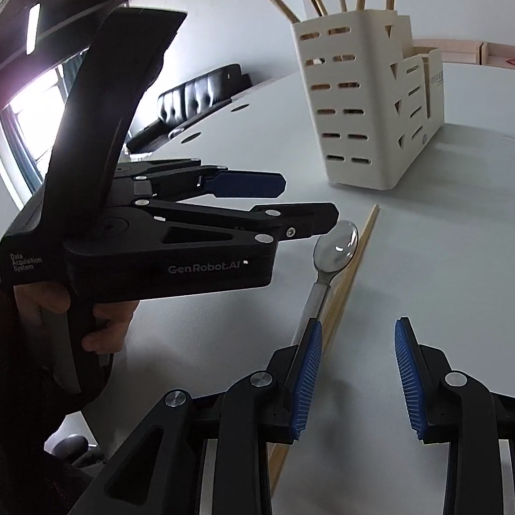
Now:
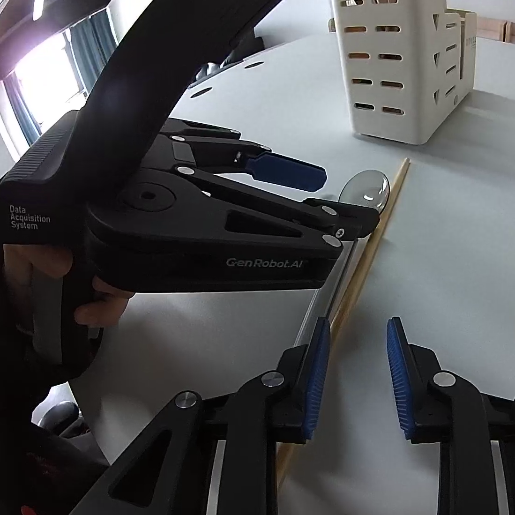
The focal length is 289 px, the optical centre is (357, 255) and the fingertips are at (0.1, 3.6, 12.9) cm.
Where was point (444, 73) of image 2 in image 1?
[407, 118]
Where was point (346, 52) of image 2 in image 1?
[314, 108]
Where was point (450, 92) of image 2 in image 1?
[417, 133]
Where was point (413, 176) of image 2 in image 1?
[382, 222]
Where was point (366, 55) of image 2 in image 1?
[332, 111]
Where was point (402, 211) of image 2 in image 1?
[372, 258]
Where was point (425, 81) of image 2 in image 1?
[388, 131]
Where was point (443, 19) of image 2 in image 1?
[402, 66]
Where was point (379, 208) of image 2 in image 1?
[348, 256]
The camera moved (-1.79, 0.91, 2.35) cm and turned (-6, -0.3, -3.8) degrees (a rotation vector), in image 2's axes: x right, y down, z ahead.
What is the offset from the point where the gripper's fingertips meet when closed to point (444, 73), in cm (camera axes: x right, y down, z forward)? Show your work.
Match in image 1: (407, 118)
Lens distortion: too large to triangulate
Estimated depth ≈ 21.3 cm
Right of the camera ≈ 7.8 cm
Down from the camera ≈ -16.3 cm
From the fingertips = (right, down, depth) − fingertips = (7.8, -16.3, 21.3) − (0.1, 3.6, 12.9) = (7.7, -19.9, 8.4) cm
Would closing now pinch that exact spot? no
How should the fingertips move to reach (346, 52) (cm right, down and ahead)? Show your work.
Match in image 1: (314, 108)
Lens distortion: noticeable, but triangulation still works here
Corrected for the turn = (314, 108) rotated by (6, 0.3, 3.8) degrees = (324, 65)
Parallax in x = 324 − 346 = -22 px
Pixels from centre = 324 − 357 = -33 px
Depth = (focal length × move right − pixels from centre × move ahead) ÷ parallax = (289 × (-1.79) − (-33) × 2.35) ÷ (-22) = (-517.31 − (-77.55)) ÷ (-22) = -439.76 ÷ (-22) = 20.0 cm
Right of the camera ≈ -0.9 cm
Down from the camera ≈ -17.1 cm
From the fingertips = (right, down, depth) − fingertips = (-0.9, -17.1, 20.0) − (0.1, 3.6, 12.9) = (-1.0, -20.7, 7.1) cm
Would closing now pinch that exact spot? no
